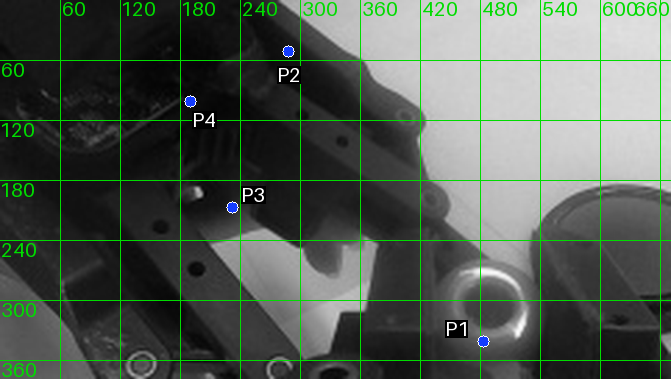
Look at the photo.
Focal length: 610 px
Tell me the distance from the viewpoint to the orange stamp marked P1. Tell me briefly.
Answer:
The camera is 7.7cm from the orange stamp marked P1.
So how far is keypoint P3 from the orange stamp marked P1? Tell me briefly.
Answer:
roughly 11.1cm
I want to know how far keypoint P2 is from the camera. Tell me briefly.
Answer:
About 14.5cm from the camera.
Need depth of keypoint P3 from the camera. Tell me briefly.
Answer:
17.7cm or so.
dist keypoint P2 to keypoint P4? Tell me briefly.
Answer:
That's roughly 3.1cm.
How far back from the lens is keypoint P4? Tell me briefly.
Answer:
About 12.4cm from the camera.
